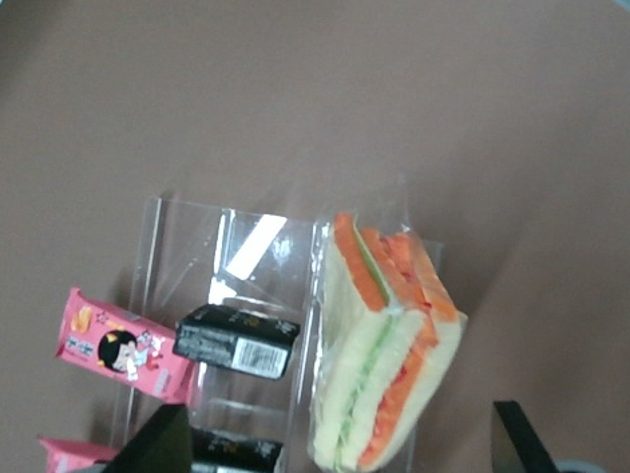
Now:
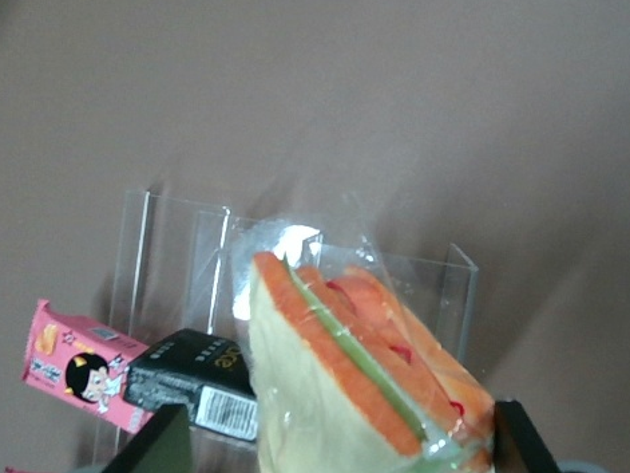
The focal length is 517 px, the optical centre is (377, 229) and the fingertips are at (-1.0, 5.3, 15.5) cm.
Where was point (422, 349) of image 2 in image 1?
[421, 275]
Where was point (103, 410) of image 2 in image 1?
[131, 378]
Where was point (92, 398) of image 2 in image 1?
[122, 368]
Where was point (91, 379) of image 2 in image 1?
[121, 352]
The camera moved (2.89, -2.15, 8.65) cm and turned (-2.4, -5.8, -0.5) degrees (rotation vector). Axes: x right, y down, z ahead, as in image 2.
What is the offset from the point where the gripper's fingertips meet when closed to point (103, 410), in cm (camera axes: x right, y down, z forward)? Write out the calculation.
Same point in image 1: (131, 378)
Lens distortion: small
With the camera's turn undone = (131, 378) rotated by (2.4, 5.8, 0.5) degrees = (194, 347)
Shift in x = 194 - 103 = 91 px
Pixels from centre = 194 - 377 = -183 px
Depth = (focal length · move right - pixels from centre · move ahead) / shift = (517 · 2.89 - (-183) · 8.65) / 91 = (1494.13 - (-1582.95)) / 91 = 3077.08 / 91 = 33.8 cm
Right of the camera ≈ -18.2 cm
Down from the camera ≈ 11.9 cm
Offset = (right, down, depth) - fingertips = (-18.2, 11.9, 33.8) - (-1.0, 5.3, 15.5) = (-17.2, 6.6, 18.3) cm
Would the fingertips close on that exact spot? no
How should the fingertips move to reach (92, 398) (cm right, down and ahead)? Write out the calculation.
Same point in image 1: (122, 368)
Lens distortion: small
With the camera's turn undone = (122, 368) rotated by (2.4, 5.8, 0.5) degrees = (185, 338)
Shift in x = 185 - 92 = 93 px
Pixels from centre = 185 - 377 = -192 px
Depth = (focal length · move right - pixels from centre · move ahead) / shift = (517 · 2.89 - (-192) · 8.65) / 93 = (1494.13 - (-1660.8)) / 93 = 3154.93 / 93 = 33.9 cm
Right of the camera ≈ -18.9 cm
Down from the camera ≈ 11.2 cm
Offset = (right, down, depth) - fingertips = (-18.9, 11.2, 33.9) - (-1.0, 5.3, 15.5) = (-17.9, 5.9, 18.4) cm
Would the fingertips close on that exact spot? no
